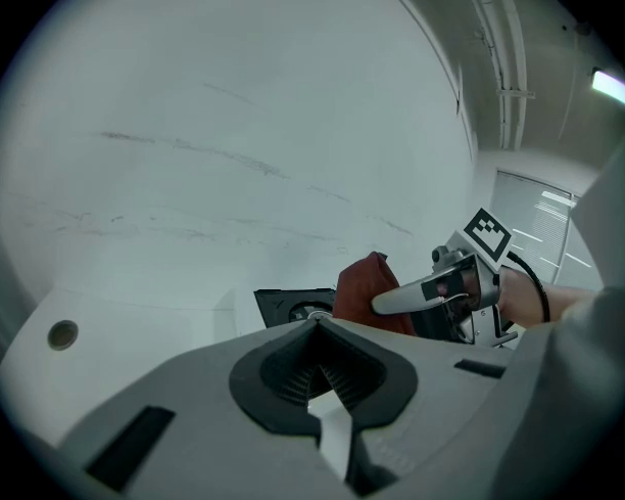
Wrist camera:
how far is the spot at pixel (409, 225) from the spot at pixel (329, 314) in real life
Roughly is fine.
Estimated: 56 centimetres.
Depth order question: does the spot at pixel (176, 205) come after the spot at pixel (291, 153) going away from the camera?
no
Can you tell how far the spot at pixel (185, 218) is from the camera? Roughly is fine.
I'd estimate 22 centimetres.
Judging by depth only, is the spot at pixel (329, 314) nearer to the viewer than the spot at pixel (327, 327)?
no
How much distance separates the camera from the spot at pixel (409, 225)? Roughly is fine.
It's about 61 centimetres away.
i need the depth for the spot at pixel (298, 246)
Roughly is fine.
The spot at pixel (298, 246) sits about 36 centimetres away.
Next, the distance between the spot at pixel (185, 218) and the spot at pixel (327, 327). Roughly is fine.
My estimate is 28 centimetres.
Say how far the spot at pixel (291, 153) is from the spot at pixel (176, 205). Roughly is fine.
Best guess: 23 centimetres.
